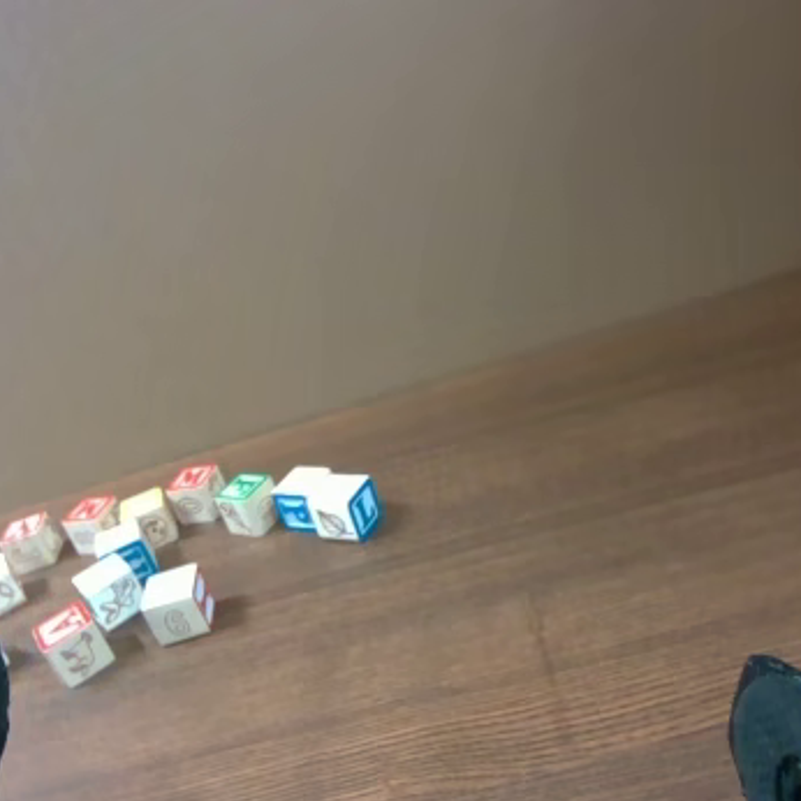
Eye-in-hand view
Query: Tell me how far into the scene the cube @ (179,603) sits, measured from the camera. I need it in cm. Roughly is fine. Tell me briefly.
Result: The camera is separated from the cube @ (179,603) by 41 centimeters.
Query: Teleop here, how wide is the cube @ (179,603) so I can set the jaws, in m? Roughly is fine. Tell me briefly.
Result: Edge to edge, the cube @ (179,603) spans 0.04 meters.
